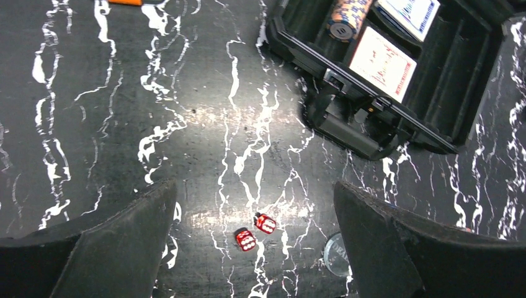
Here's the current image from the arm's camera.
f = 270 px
**Question:** do i go right to grab the case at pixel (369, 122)? Answer yes or no.
**Answer:** Yes

**Question:** Estimate the distance from the camera to the dice at pixel (265, 223). Round it.
**Answer:** Around 32 cm

**Question:** Determine if the end effector, advanced 10 cm along its pointing direction, would still be short of the case. Answer yes or no.
**Answer:** Yes

**Question:** Compute the lateral displacement of the dice at pixel (265, 223) from the center of the fingertips. Round it.
**Answer:** 1 cm right

